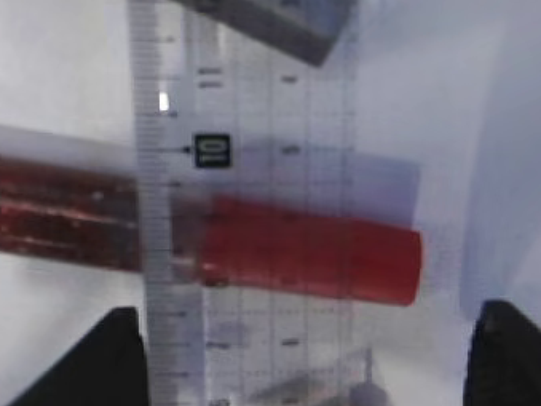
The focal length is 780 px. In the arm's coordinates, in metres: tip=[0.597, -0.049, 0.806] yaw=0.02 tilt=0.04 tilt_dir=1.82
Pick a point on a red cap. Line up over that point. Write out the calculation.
Red cap: at (308, 258)
Where the gripper would land: (304, 326)
Gap right in the picture: about 0.000 m
Gap up in the picture: about 0.012 m
Picture right, in the arm's axes = (cos(yaw), sin(yaw)) = (cos(0.02), sin(0.02)) = (1.000, 0.020)
Picture up, in the arm's axes = (-sin(yaw), cos(yaw)) = (-0.020, 1.000)
Move = gap right * picture right + gap up * picture up = 0.000 * (1.000, 0.020) + 0.012 * (-0.020, 1.000) = (0.000, 0.012) m
New position = tip + move = (0.597, -0.049) + (0.000, 0.012) = (0.597, -0.037) m
Distance to move = sqrt(0.000^2 + 0.012^2) = 0.012 m
Lined up before the move (within 0.02 m)? 0.012 < 0.02, so yes
